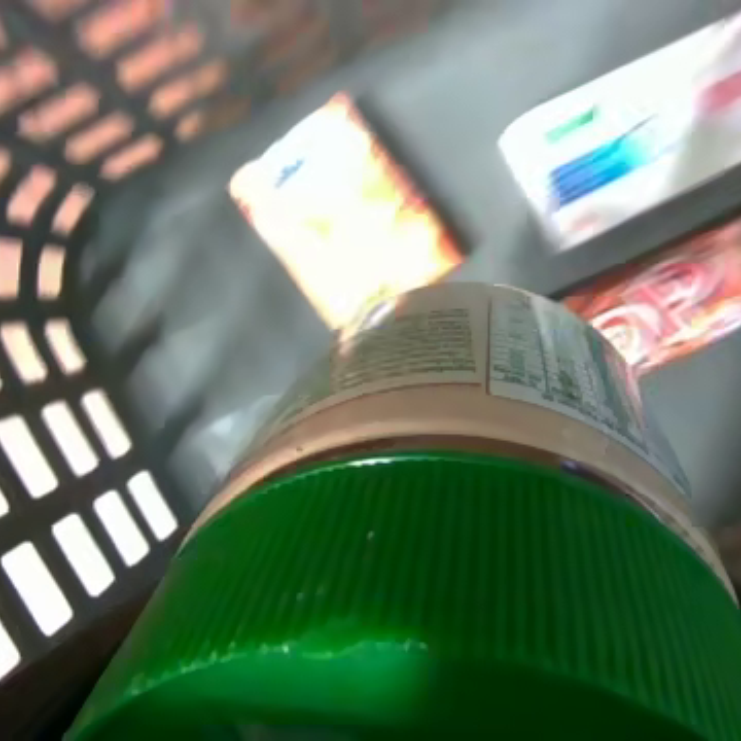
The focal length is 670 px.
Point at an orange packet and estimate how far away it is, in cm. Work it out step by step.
Position in the image: (346, 206)
Edge pixels: (283, 266), (406, 172)
Span in pixels = sqrt((406 - 283)**2 + (266 - 172)**2) = 155 px
Physical span ~ 5.7 cm
Depth = focal length * physical span / span in pixels = 670 * 5.7 / 155 = 24.6 cm
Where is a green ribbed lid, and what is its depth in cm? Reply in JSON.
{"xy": [429, 616], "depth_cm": 5.5}
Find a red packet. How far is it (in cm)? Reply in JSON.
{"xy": [737, 268], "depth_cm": 26.1}
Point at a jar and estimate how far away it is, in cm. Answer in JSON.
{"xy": [488, 371], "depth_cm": 8.5}
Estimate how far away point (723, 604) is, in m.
0.072
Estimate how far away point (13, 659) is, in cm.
16.9
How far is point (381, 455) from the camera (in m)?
0.071
